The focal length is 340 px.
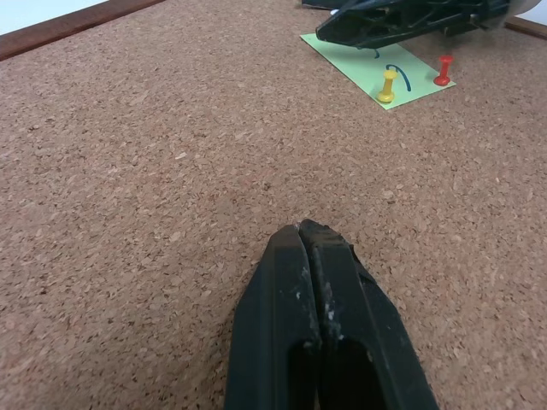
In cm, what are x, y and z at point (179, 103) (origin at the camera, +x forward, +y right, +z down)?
(14.5, -4.1, -4.4)

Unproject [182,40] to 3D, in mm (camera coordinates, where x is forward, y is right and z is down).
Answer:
(180, -49, -90)

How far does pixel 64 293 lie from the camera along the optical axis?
0.295 feet

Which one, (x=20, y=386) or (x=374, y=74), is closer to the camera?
(x=20, y=386)

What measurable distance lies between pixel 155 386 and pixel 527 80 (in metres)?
0.228

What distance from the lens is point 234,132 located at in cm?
13.5

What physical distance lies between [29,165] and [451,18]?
197mm

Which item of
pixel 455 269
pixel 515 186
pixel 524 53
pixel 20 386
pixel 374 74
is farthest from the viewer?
pixel 524 53

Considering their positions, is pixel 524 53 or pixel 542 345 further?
pixel 524 53

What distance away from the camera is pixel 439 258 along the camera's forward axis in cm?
10.5

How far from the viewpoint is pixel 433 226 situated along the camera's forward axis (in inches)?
4.46

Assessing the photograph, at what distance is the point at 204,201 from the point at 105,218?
0.103 ft

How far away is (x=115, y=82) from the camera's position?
0.497ft

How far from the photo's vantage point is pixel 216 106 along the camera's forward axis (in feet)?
0.476

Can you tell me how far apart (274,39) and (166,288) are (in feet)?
0.505

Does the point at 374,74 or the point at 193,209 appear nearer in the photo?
the point at 193,209

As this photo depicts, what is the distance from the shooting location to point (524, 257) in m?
0.108

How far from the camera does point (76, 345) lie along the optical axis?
8.2cm

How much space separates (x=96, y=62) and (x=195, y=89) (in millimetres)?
53

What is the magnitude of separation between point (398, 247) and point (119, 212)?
9.0 centimetres

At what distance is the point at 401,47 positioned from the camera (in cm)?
19.4

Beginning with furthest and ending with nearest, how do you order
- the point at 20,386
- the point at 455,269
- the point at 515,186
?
the point at 515,186, the point at 455,269, the point at 20,386

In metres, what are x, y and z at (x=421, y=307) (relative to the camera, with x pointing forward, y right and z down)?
(0.095, 0.042, 0.029)
